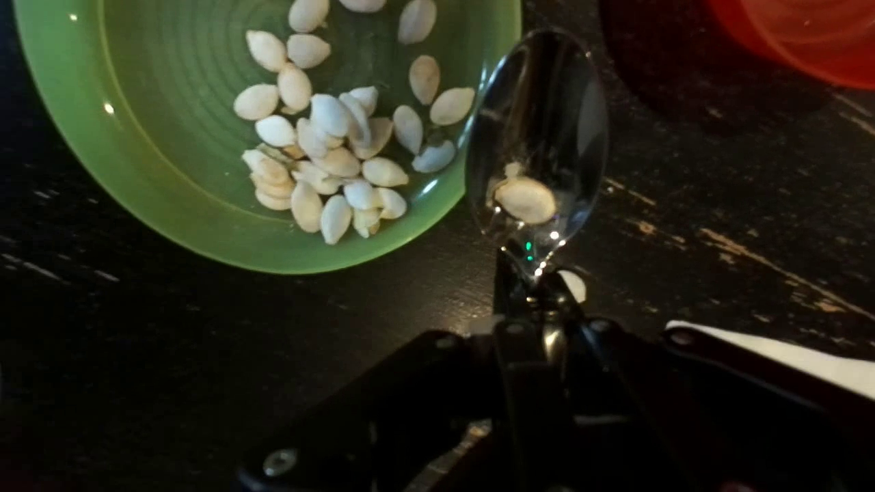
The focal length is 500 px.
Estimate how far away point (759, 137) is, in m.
0.212
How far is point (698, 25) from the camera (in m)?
0.200
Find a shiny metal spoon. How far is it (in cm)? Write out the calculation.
Position in the image: (539, 128)
Edges: (510, 257), (566, 33)
Size in pixels = √((566 - 510)² + (257 - 33)²) = 231 px
True size ≈ 6.5 cm
Distance = focal length × true size / size in pixels = 500 × 6.5 / 231 = 14.1 cm
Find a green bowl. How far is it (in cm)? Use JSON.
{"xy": [144, 67], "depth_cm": 20.5}
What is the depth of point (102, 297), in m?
0.243
